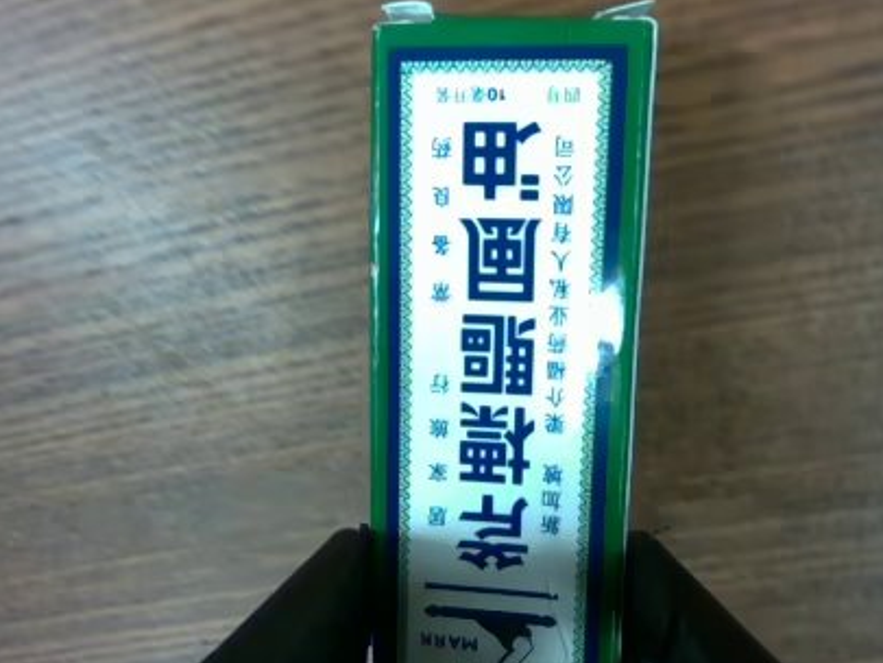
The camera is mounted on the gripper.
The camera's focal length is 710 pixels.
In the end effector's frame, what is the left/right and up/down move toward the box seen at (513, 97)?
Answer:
right: 0.2cm, up: 6.0cm
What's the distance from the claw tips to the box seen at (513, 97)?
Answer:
~6.0cm
